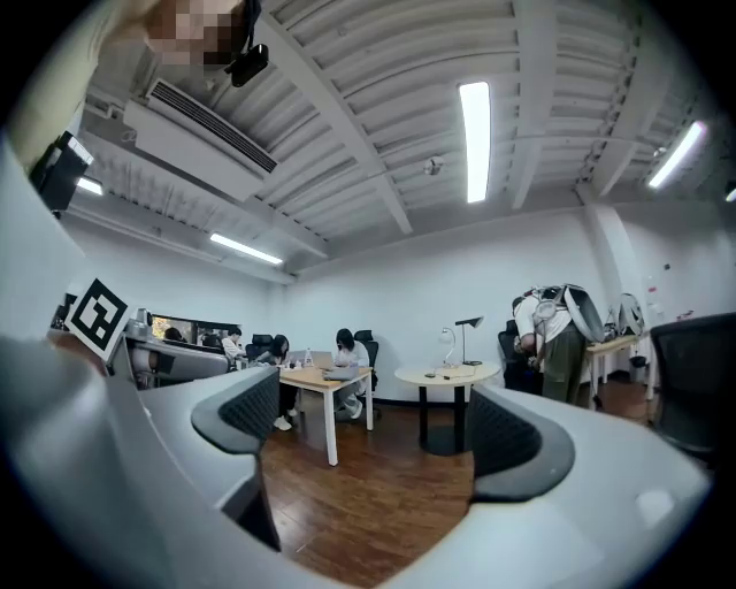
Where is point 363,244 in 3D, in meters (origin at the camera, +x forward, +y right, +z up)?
(2.952, -0.083, 0.819)

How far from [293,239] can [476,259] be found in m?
2.743

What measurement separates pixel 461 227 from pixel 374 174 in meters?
1.536

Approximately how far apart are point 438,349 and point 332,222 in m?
2.515

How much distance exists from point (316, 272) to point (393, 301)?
5.812ft

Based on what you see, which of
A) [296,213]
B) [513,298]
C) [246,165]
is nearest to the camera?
[246,165]

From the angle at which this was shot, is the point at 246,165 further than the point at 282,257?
No

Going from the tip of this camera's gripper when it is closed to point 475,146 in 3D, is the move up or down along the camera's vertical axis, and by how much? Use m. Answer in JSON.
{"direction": "up", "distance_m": 1.104}

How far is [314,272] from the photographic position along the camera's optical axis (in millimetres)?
3484

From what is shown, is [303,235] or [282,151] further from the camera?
[303,235]

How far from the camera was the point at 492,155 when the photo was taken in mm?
1440

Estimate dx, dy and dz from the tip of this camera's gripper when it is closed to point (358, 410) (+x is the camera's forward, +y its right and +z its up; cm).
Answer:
(171.4, -11.7, -135.2)

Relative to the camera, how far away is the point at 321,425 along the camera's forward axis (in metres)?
1.752

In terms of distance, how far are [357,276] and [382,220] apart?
103.7 cm

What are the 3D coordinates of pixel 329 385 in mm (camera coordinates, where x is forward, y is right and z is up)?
(1204, -297, -716)

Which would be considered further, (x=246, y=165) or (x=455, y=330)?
(x=455, y=330)

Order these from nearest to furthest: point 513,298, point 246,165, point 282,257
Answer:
point 246,165
point 513,298
point 282,257

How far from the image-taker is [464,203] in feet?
7.484

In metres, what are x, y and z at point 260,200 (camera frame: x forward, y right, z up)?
(1.984, -1.475, 1.239)

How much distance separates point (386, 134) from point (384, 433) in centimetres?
304.9

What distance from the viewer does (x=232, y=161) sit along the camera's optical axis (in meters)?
1.114

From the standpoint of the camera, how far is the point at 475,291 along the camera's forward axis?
82.48 inches

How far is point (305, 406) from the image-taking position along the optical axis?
2.271 metres

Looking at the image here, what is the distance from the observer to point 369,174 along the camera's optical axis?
1526 mm

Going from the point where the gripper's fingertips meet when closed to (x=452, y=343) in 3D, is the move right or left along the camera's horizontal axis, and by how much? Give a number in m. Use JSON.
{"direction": "right", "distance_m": 1.106}

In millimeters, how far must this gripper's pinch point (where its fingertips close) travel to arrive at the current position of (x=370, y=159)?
1771

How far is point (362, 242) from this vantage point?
2973 millimetres
